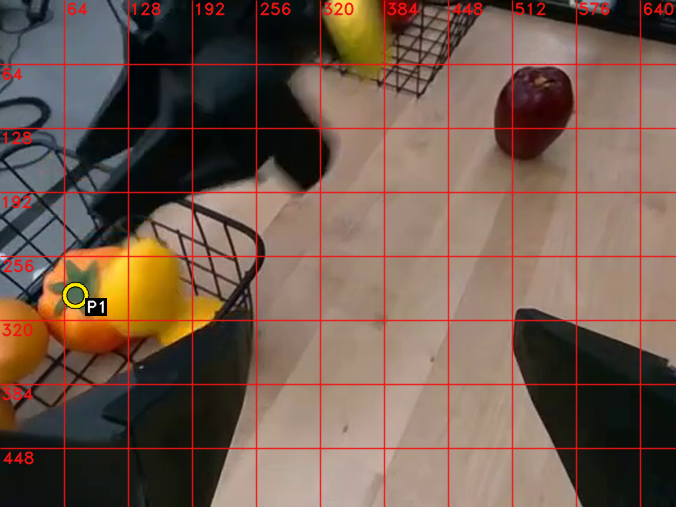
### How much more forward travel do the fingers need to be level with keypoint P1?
199mm.

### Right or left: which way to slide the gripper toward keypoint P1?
Left.

